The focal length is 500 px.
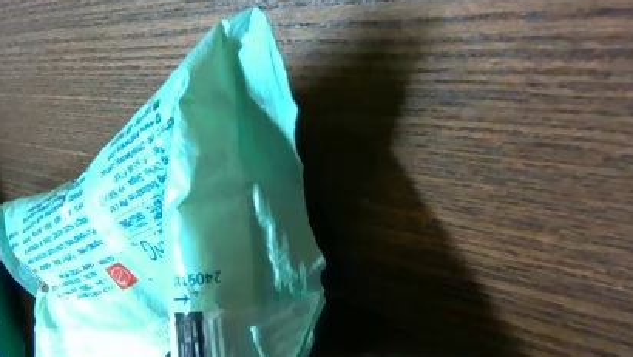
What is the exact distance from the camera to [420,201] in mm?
81

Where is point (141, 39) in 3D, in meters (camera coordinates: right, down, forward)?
(-0.037, -0.030, 0.102)

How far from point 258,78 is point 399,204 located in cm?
3.1

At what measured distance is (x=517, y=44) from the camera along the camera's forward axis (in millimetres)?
68

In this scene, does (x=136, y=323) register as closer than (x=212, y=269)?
No

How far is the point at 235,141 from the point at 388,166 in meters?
0.027

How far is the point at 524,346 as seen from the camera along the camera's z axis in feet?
0.259

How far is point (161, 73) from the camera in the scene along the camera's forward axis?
4.01 inches

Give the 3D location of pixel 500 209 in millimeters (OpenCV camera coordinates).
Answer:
(25, 4, 75)

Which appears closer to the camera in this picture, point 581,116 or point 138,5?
point 581,116

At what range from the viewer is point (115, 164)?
8.7 centimetres

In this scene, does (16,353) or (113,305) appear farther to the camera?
(16,353)

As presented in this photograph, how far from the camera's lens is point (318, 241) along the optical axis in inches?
3.67

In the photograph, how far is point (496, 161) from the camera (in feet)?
0.241

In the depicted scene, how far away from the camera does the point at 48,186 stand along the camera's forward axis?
0.139 meters

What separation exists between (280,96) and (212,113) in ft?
0.033

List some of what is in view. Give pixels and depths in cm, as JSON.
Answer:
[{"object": "pale green packet", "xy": [213, 246], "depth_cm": 6.4}]

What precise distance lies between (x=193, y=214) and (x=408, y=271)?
0.039m
